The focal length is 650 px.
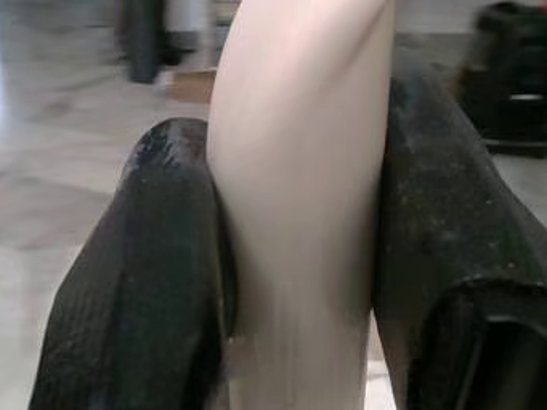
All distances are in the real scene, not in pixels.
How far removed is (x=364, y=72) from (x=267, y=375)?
45mm

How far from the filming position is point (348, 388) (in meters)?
0.094

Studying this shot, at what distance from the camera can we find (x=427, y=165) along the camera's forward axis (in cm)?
6.8

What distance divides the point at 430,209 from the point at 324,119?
0.013m

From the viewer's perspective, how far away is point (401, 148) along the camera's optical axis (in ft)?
0.236

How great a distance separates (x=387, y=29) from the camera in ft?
0.208

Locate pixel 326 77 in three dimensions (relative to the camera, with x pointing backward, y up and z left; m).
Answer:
(-0.063, 0.012, -0.005)

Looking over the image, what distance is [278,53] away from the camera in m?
0.063

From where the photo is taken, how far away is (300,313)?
3.16 inches

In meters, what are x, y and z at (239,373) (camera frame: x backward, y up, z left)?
(-0.091, -0.023, 0.005)

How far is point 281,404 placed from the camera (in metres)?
0.092

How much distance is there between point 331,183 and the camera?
69 mm

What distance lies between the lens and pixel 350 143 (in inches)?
2.64

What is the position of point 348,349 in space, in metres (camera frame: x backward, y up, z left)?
(-0.088, -0.019, -0.010)

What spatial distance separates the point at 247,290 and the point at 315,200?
1.7 centimetres
